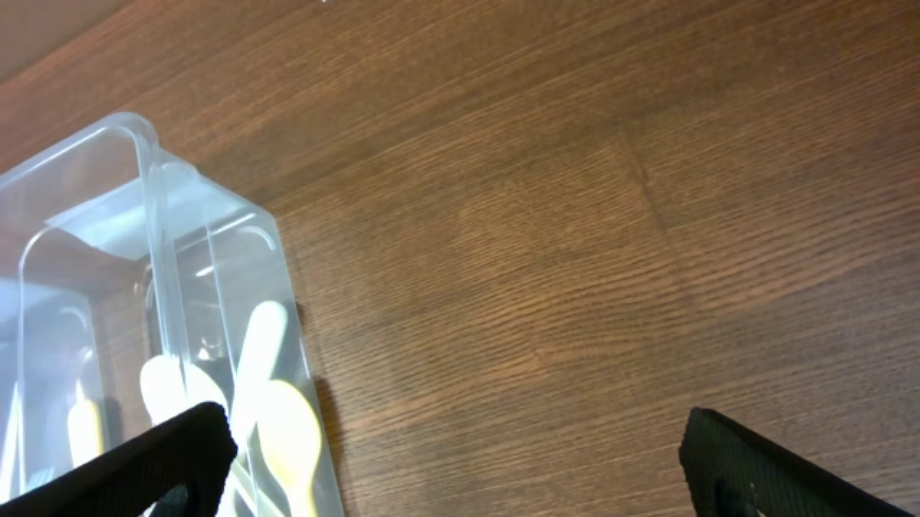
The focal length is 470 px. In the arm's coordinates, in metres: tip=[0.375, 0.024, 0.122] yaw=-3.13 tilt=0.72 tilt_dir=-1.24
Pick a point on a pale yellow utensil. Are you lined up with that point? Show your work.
Pale yellow utensil: pixel (285, 417)
Where the gripper would land if lowered vertically: (531, 397)
Error right in the picture: about -0.123 m
Error up in the picture: about -0.012 m
Picture right, in the arm's axes = (cos(yaw), sin(yaw)) = (cos(-3.13), sin(-3.13)) = (-1.000, -0.012)
Picture up, in the arm's axes = (-sin(yaw), cos(yaw)) = (0.012, -1.000)
Move = error right * picture right + error up * picture up = -0.123 * (-1.000, -0.012) + (-0.012) * (0.012, -1.000) = (0.123, 0.013) m
Target = tip + move = (0.375, 0.024) + (0.123, 0.013) = (0.498, 0.037) m
Distance to move = sqrt(0.123^2 + 0.013^2) = 0.124 m
Lined up (within 0.02 m)? 0.124 >= 0.02, so no
